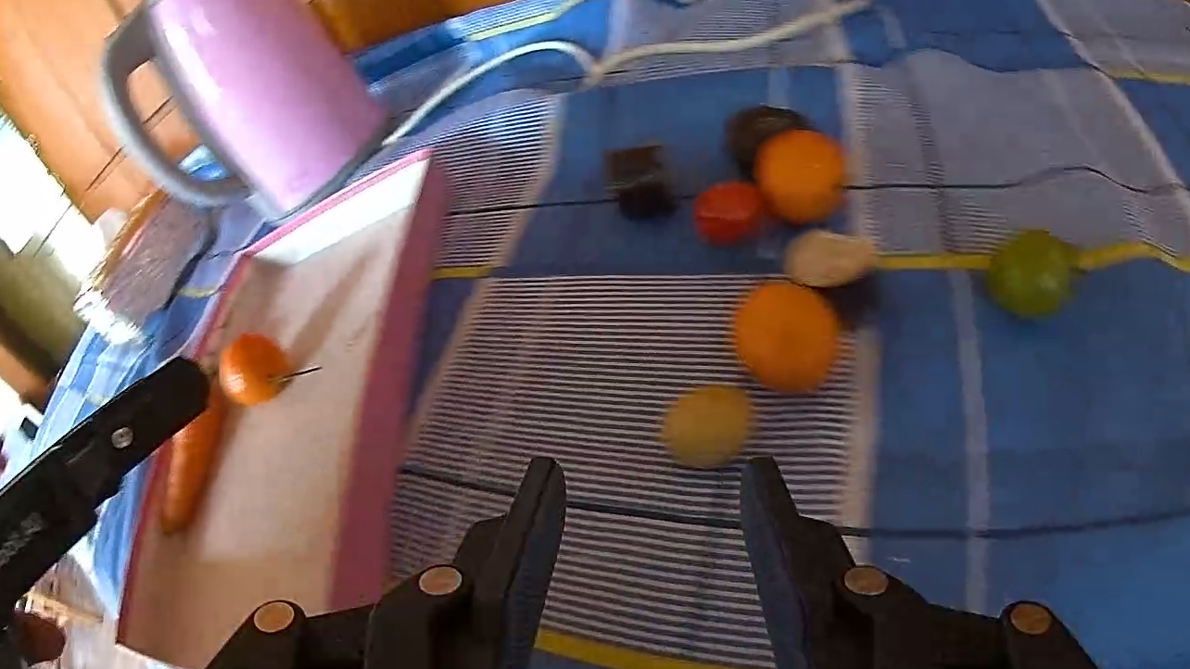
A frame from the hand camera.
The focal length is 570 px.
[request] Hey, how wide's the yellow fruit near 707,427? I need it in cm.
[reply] Around 2.7 cm across.
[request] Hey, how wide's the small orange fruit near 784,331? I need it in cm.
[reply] Around 3.4 cm across.
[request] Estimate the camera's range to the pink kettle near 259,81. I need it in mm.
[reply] 320 mm or so.
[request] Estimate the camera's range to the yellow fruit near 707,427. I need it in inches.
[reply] Close to 6.6 in.
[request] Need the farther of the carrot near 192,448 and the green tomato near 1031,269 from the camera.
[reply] The carrot, I'd say.
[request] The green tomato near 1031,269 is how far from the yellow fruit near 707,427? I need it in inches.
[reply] It comes to 4.7 in.
